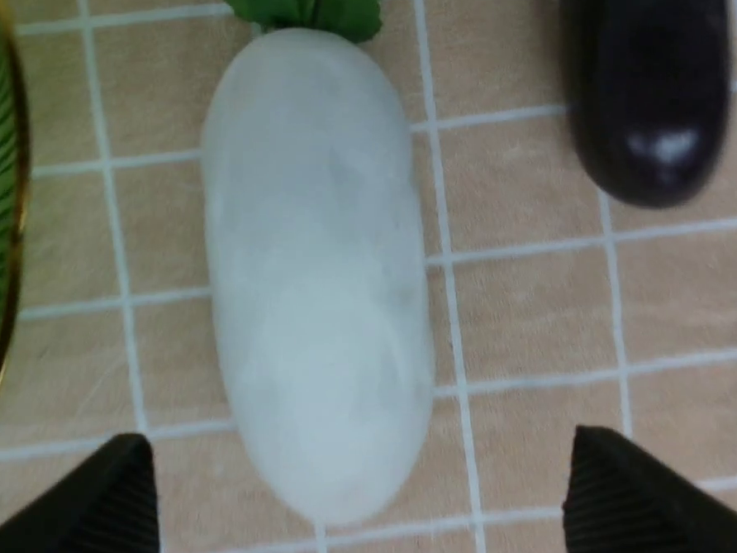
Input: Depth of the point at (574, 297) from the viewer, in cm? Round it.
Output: 24
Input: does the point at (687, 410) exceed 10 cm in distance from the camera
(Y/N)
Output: Y
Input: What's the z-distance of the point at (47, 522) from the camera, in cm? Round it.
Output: 9
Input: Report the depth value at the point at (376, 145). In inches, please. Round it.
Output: 7
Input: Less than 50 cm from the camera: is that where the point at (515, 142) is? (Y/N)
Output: Y
